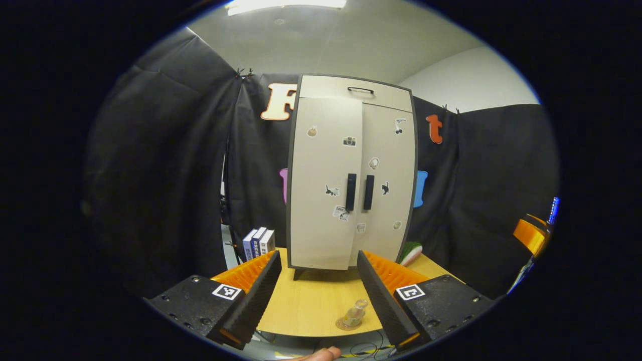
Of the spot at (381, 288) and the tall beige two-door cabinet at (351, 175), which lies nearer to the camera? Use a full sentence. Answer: Between the tall beige two-door cabinet at (351, 175) and the spot at (381, 288), the nearer to the camera turns out to be the spot at (381, 288).
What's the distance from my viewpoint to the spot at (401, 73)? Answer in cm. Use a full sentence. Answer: Seen from the camera, the spot at (401, 73) lies at a depth of 151 centimeters.
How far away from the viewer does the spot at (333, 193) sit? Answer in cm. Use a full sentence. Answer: The range from the camera to the spot at (333, 193) is 53 centimeters.
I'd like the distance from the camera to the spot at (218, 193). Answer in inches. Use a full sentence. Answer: The spot at (218, 193) sits 30 inches from the camera.
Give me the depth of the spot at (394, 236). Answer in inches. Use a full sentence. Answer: In this image, the depth of the spot at (394, 236) is roughly 22 inches.
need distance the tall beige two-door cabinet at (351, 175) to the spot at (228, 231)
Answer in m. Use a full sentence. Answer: Taking depth into account, the tall beige two-door cabinet at (351, 175) and the spot at (228, 231) are 0.85 meters apart.
